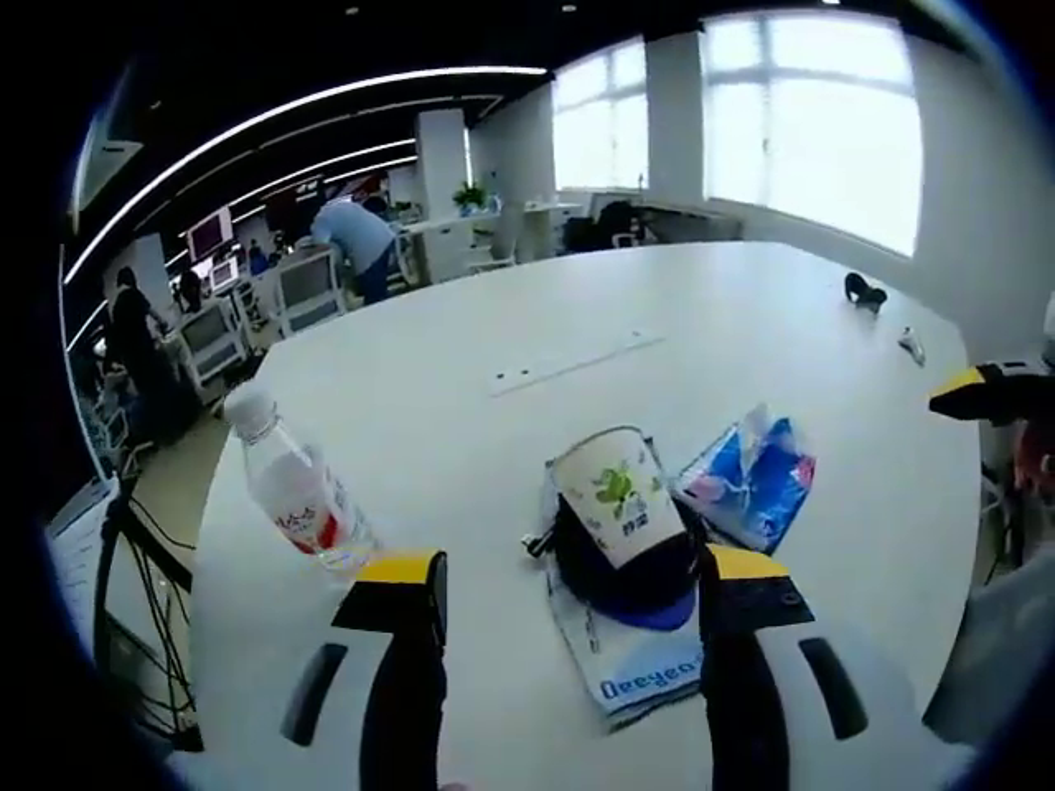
Query: Does the paper cup seen at (610, 478) measure less than 0.5 ft from side to side?
Result: Yes.
Query: need distance the paper cup seen at (610, 478) to the thin white strip seen at (404, 160)
Answer in a sentence.
Result: The 3D distance between the paper cup seen at (610, 478) and the thin white strip seen at (404, 160) comes to 21 ft.
